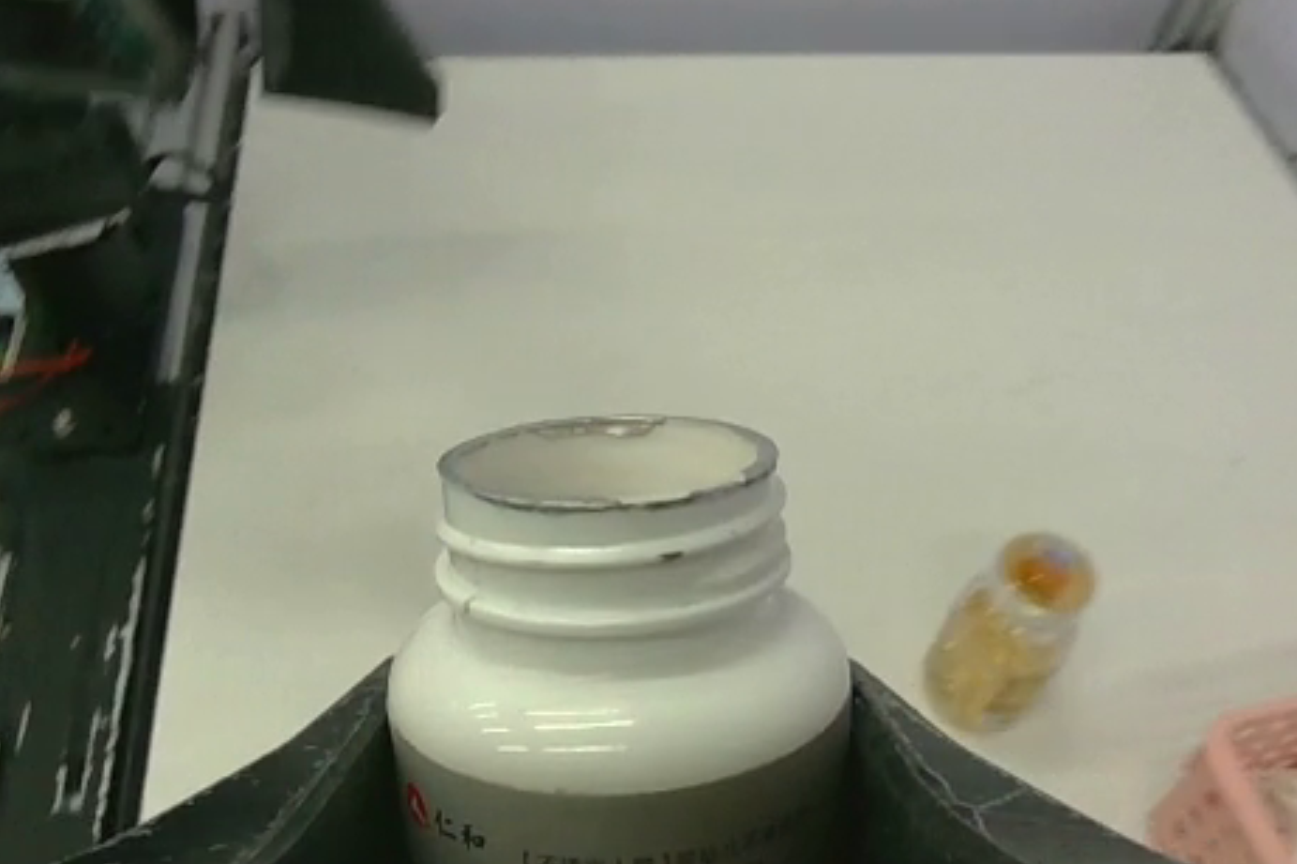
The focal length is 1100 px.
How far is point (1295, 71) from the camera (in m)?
0.772
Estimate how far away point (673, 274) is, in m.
0.647
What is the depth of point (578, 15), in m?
0.807
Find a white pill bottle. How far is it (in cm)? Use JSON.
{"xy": [623, 699], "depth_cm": 10.2}
